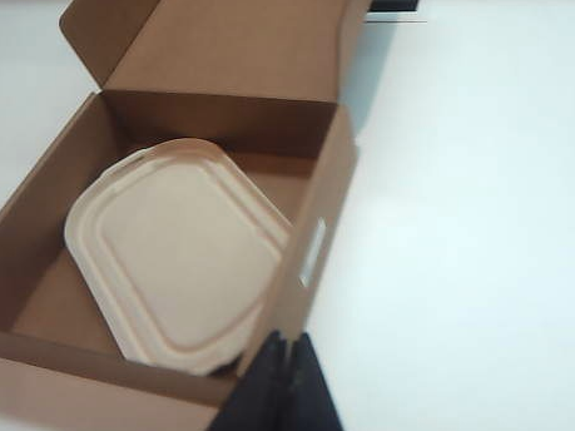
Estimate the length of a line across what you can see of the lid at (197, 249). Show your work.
True span ≈ 12.8 cm
Edge pixels: (96, 303), (276, 209)
Apparent span = √((276 − 96)² + (303 − 209)²) = 203 px
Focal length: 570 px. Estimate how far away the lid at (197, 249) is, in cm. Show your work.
Distance from the camera = focal length × true span / apparent span = 570 × 12.8 / 203 = 35.9 cm
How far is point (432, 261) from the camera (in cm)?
35.6
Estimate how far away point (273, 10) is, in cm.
45.7
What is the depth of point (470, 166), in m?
0.399
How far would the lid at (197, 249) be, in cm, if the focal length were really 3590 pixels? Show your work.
Distance from the camera = focal length × true span / apparent span = 3590 × 12.8 / 203 = 226.4 cm
